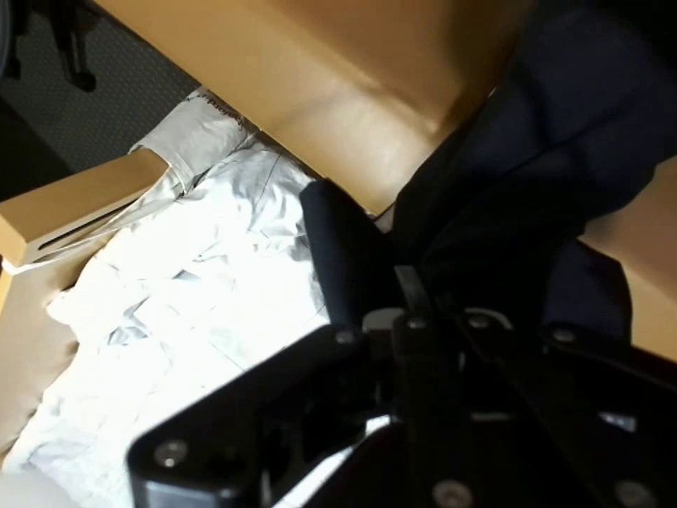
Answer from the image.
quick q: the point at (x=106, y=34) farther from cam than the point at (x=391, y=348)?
Yes

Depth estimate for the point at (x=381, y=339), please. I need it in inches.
It's about 5.1 inches away.

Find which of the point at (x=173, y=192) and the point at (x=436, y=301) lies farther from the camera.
The more distant is the point at (x=173, y=192).

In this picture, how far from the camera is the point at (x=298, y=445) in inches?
I'd say 4.5 inches.

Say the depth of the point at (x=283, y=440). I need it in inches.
Roughly 4.1 inches from the viewpoint.

